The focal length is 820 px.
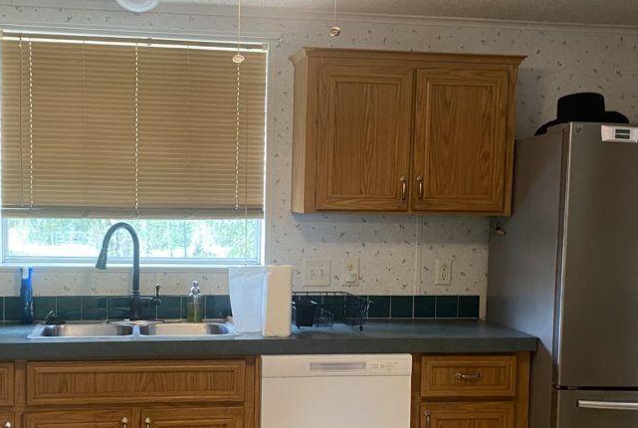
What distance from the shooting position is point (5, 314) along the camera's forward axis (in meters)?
3.50

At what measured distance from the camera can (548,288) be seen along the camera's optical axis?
3259mm

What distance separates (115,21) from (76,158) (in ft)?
2.03

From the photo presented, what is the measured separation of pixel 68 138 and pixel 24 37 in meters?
0.46

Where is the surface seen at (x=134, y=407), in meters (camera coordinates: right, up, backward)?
(-0.69, -0.72, -3.00)

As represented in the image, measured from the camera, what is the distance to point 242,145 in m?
3.75

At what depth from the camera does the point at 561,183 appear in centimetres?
320

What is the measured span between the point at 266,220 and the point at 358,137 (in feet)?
1.95

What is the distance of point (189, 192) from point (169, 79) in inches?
19.9

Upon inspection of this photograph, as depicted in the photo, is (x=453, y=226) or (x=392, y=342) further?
(x=453, y=226)

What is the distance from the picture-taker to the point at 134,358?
299cm

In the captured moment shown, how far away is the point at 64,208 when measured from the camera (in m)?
3.58

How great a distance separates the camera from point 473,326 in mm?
3615

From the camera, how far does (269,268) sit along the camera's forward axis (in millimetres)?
3220

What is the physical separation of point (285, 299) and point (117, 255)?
0.89m

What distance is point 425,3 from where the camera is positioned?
3.68 m

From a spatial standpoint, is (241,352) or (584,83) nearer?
(241,352)

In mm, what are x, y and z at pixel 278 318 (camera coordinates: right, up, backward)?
(-160, -407, -3198)

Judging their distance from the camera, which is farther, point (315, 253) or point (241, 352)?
point (315, 253)

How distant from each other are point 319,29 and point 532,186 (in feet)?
3.93

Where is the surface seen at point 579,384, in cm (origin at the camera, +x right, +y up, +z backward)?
(99, -65, -317)
